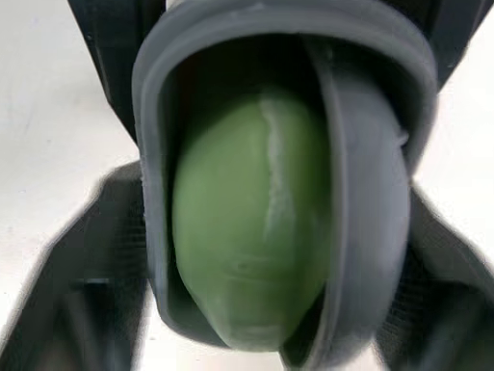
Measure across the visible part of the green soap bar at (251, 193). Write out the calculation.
Actual span: about 4.3 cm
Edges: (251, 92), (251, 350)
Span in pixels = 350 - 92 = 258 px
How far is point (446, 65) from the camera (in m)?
0.067
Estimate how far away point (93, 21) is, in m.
0.060
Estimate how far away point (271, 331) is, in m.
0.060
